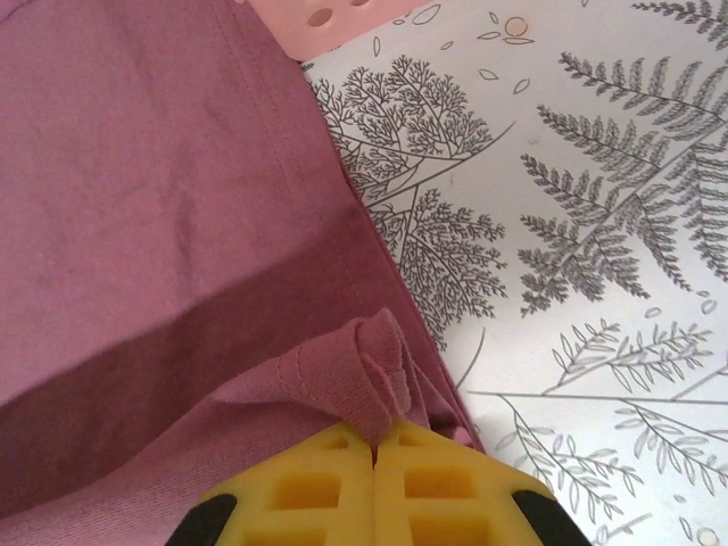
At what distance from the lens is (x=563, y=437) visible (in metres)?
0.145

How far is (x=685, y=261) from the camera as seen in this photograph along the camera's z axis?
14.3 cm

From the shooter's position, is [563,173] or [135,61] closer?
[563,173]

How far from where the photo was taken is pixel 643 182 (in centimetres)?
14.6

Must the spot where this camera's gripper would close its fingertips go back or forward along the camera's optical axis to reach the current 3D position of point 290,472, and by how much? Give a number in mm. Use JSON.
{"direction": "back", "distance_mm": 23}

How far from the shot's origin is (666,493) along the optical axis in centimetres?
14.0

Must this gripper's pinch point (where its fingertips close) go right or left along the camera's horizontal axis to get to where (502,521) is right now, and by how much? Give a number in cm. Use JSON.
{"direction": "right", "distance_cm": 1.6}

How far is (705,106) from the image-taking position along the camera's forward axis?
0.475ft

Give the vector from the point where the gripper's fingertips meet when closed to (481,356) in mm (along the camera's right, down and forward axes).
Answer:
(38, -7, 57)

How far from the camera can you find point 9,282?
0.579 ft

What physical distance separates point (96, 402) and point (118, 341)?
0.025 m

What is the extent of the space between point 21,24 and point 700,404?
29.3 cm

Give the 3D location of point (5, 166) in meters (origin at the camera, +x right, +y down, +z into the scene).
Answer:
(-0.149, -0.044, 0.180)

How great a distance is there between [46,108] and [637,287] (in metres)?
0.235

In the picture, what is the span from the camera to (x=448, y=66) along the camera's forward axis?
0.157 meters

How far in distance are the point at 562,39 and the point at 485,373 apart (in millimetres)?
118

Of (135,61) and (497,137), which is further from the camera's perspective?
(135,61)

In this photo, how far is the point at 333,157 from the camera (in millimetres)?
161

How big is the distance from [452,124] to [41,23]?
17.5cm

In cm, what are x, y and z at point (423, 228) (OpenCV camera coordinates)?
(2.0, -1.6, 15.6)

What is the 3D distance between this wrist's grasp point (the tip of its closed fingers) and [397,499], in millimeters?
32

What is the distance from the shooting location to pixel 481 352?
15.1 cm

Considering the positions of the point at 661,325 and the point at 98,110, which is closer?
the point at 661,325

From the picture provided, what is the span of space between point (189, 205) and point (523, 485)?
148mm

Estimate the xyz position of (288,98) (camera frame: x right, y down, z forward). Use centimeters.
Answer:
(-2.9, -6.5, 16.5)
